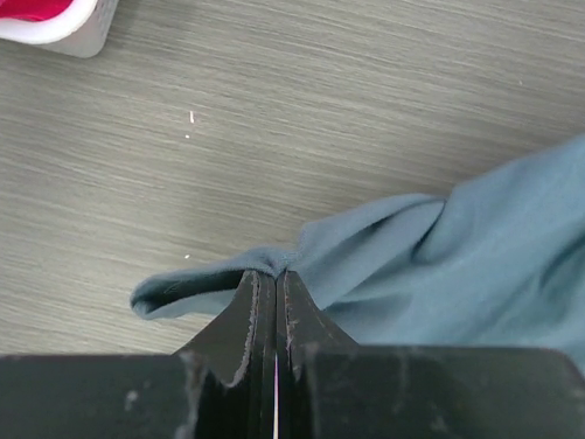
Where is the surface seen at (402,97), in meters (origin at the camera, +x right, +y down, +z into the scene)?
(0.096, -0.107, 0.405)

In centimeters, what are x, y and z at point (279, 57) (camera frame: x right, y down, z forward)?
(-1.1, -14.2, 40.4)

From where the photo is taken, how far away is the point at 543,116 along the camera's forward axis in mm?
411

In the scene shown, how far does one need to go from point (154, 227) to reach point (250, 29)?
0.193m

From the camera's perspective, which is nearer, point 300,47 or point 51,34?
point 51,34

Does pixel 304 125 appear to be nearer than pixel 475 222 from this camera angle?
No

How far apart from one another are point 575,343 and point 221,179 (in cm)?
29.1

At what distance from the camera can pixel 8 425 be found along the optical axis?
3.0cm

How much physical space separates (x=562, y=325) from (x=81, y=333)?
35.8cm

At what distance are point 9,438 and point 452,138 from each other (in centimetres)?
41.4

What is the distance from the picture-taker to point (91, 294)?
365 mm

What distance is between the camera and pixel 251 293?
0.384 feet

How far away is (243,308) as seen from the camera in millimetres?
106

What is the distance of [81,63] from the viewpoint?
39.3 cm

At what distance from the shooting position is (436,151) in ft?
1.313

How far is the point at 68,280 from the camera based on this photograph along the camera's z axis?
0.366 m

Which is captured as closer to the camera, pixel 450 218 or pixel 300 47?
pixel 450 218
